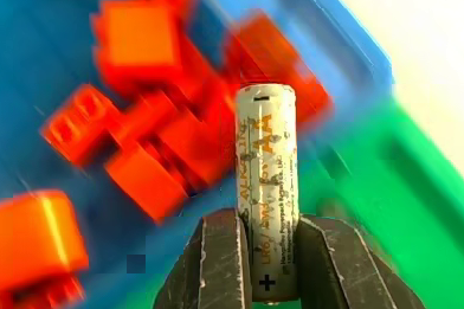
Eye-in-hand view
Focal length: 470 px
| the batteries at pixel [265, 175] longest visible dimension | 4.9 cm |
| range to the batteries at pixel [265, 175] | 10.4 cm |
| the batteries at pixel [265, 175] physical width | 1.4 cm |
